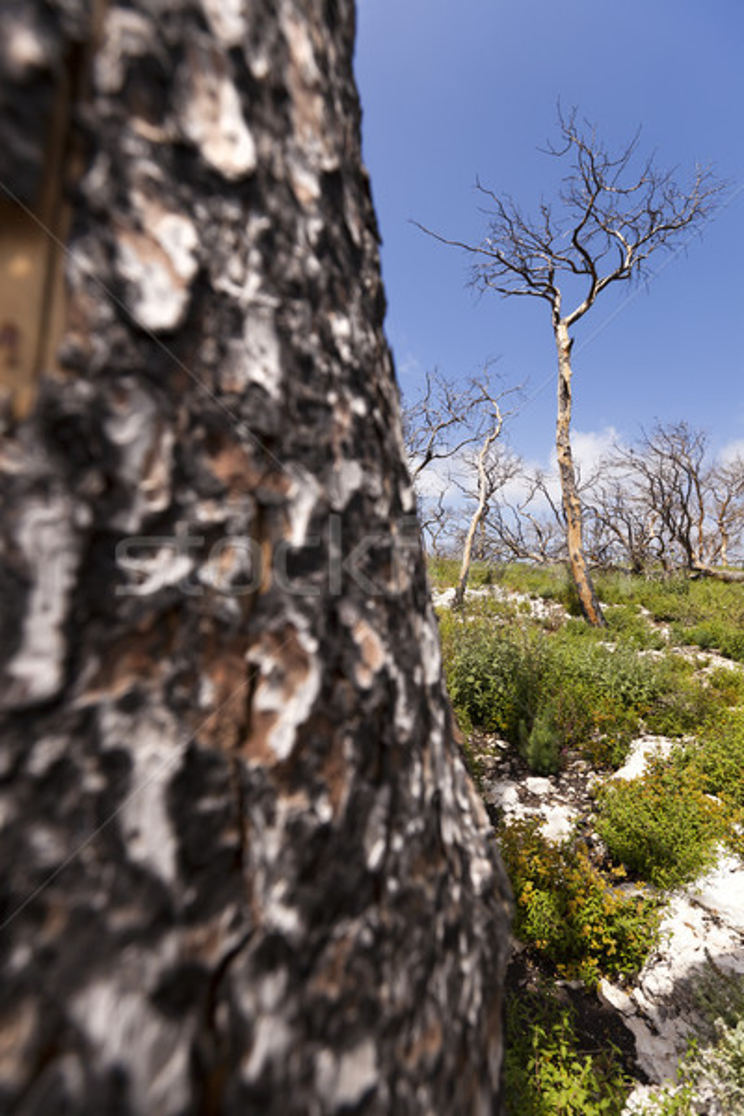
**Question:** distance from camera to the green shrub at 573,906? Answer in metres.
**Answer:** 1.52 m.

